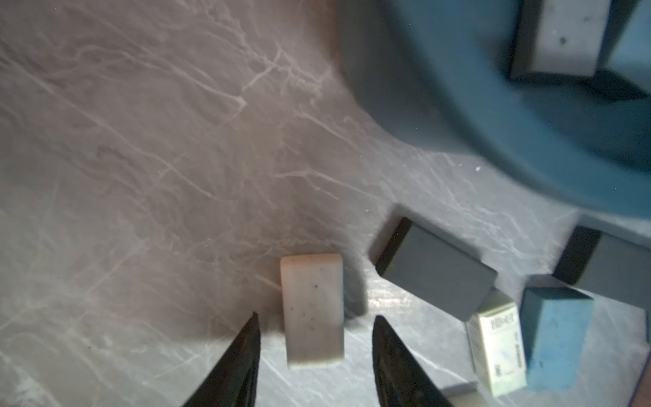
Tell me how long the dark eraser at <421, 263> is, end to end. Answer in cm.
4.6 centimeters.
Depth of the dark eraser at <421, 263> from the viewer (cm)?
9.1 centimeters.
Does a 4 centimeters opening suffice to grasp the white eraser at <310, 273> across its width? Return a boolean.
True
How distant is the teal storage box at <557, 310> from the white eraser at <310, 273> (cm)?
10.9 centimeters.
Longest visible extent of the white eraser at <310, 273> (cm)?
4.6 centimeters.
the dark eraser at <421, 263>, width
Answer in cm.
2.4 centimeters.
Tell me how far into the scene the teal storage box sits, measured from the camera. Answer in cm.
9.9 centimeters.
